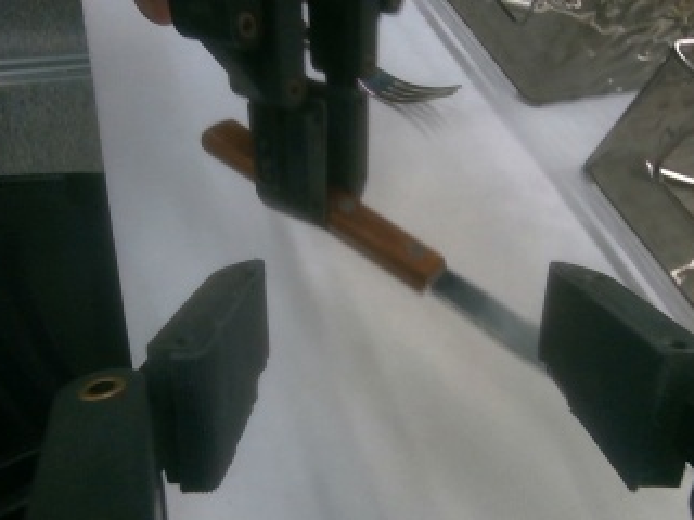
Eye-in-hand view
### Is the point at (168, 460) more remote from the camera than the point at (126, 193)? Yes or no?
No

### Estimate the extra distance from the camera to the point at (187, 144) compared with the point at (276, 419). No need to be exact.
63 mm

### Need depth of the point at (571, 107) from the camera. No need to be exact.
297 mm

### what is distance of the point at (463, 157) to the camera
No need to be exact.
256 mm

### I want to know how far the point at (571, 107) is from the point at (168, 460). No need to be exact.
312 mm

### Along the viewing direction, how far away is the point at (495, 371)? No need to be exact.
190 mm

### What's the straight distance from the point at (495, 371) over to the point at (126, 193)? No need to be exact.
175 mm

